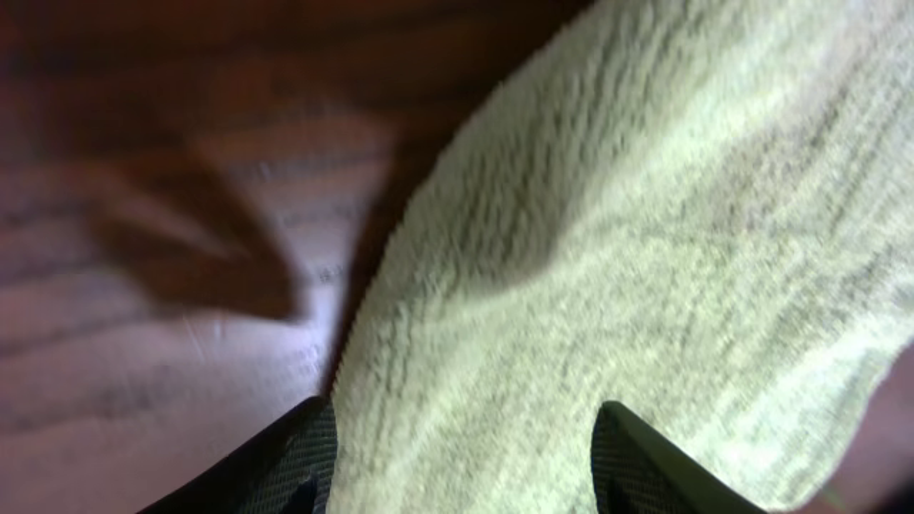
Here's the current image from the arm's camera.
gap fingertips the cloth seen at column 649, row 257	7.4 cm
